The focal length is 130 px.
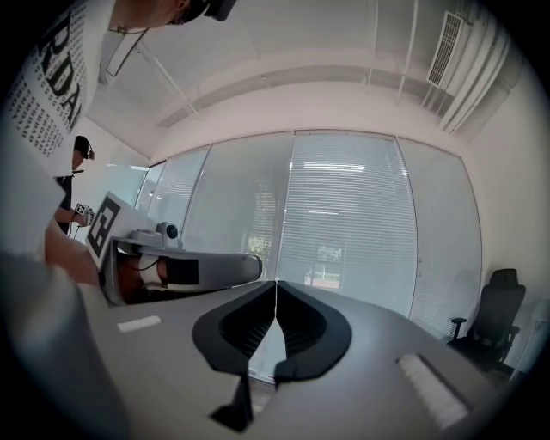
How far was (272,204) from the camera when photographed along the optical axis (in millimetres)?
971

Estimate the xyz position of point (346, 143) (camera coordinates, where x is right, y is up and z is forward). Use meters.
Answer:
(0.622, 0.658, 0.980)

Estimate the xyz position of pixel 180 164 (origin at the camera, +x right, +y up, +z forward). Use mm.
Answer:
(-1216, 673, 1346)

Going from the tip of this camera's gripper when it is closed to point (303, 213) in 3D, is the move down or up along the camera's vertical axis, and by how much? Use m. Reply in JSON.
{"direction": "up", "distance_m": 0.085}

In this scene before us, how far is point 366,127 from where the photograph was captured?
0.954 meters

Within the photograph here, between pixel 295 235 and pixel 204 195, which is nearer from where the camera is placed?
pixel 295 235

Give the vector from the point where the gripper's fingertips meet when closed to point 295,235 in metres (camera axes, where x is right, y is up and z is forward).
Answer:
(0.136, -0.072, 0.785)

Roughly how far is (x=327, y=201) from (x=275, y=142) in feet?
2.406

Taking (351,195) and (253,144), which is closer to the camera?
(351,195)

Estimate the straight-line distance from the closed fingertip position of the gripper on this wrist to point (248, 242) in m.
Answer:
0.867

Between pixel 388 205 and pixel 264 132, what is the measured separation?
1284mm

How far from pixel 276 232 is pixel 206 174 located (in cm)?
94.0

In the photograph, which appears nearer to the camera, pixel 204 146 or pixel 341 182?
pixel 341 182

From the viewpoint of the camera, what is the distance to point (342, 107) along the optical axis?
1054 mm

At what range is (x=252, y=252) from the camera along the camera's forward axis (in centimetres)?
92.0

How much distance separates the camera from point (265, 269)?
0.873 m

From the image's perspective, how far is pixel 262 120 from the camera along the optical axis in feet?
3.963

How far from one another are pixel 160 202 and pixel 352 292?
83.91 inches

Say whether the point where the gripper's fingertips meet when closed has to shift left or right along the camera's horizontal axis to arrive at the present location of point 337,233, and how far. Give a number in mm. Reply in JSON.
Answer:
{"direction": "right", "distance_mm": 423}

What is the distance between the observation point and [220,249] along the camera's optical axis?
973mm

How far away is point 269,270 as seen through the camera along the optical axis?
0.866 metres

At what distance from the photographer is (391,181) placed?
83.1 centimetres

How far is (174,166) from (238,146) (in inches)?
38.24

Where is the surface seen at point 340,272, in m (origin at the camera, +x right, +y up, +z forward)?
(0.426, -0.365, 0.774)

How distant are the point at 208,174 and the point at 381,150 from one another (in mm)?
1669
